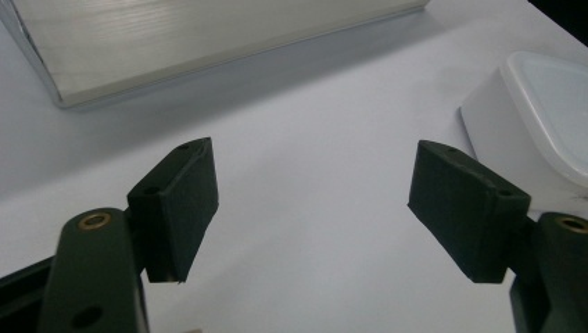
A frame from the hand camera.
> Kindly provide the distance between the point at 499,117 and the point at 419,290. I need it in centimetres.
15.7 centimetres
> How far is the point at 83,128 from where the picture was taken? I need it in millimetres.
189 millimetres
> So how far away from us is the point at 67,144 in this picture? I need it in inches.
7.1 inches
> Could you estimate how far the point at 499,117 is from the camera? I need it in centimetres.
24.4 centimetres
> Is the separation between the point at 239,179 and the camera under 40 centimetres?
yes
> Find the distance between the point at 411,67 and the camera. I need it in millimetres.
313 millimetres
